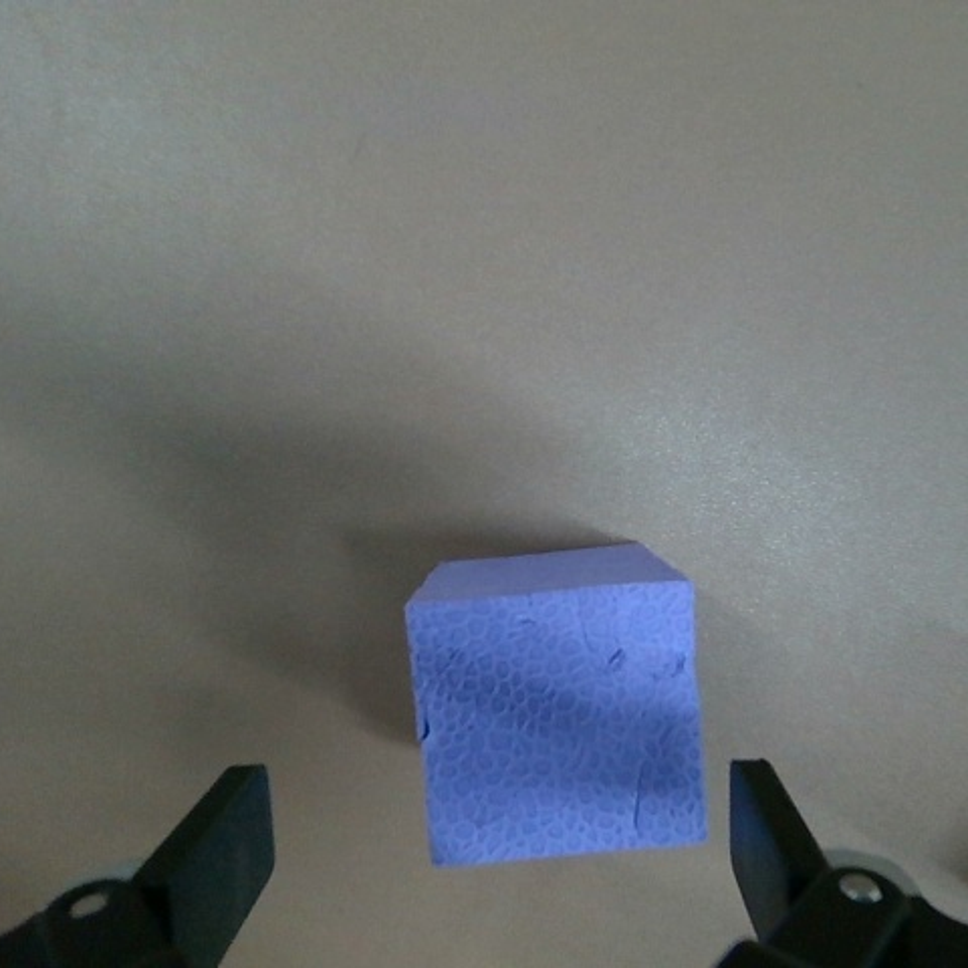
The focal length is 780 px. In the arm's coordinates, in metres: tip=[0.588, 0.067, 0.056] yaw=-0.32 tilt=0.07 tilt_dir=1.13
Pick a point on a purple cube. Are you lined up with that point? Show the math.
Purple cube: pixel (557, 700)
Going straight down, the gripper lands at: (502, 765)
Gap right in the picture ~ 0.012 m
Gap up in the picture ~ 0.015 m
Picture right, in the arm's axes = (cos(yaw), sin(yaw)) = (cos(-0.32), sin(-0.32)) = (0.949, -0.315)
Picture up, in the arm's axes = (-sin(yaw), cos(yaw)) = (0.315, 0.949)
Move = gap right * picture right + gap up * picture up = 0.012 * (0.949, -0.315) + 0.015 * (0.315, 0.949) = (0.016, 0.010) m
Target = tip + move = (0.588, 0.067) + (0.016, 0.010) = (0.604, 0.077) m
Distance to move = sqrt(0.016**2 + 0.010**2) = 0.019 m
Lined up (within 0.02 m)? 0.019 < 0.02, so yes
